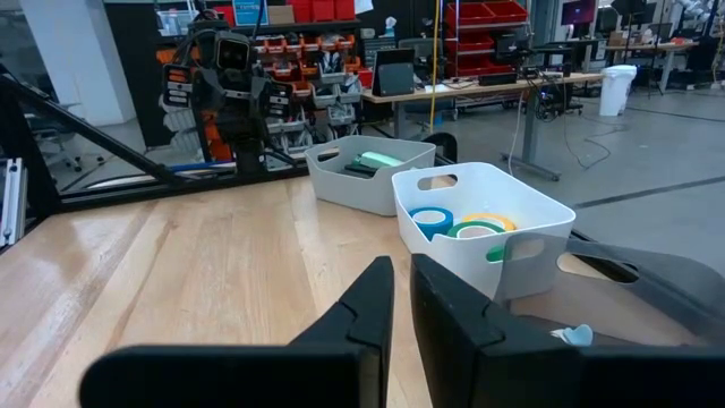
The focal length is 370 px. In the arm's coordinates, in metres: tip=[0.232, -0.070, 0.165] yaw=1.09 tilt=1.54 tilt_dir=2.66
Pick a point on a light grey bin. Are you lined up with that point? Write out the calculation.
Light grey bin: at (366, 194)
Where the gripper would land if lowered straight down: below the picture
Error right in the picture ≈ -0.014 m
Error up in the picture ≈ 0.426 m
Picture right, in the arm's axes = (cos(yaw), sin(yaw)) = (cos(1.09), sin(1.09)) = (0.462, 0.887)
Picture up, in the arm's axes = (-sin(yaw), cos(yaw)) = (-0.887, 0.462)
Move = error right · picture right + error up · picture up = -0.014 · (0.462, 0.887) + 0.426 · (-0.887, 0.462) = (-0.384, 0.184) m
Goal = tip + move = (0.232, -0.070) + (-0.384, 0.184) = (-0.152, 0.114) m
Length of the move = √((-0.384)² + 0.184²) = 0.426 m
Lined up (within 0.02 m)? 0.426 ≥ 0.02, so no
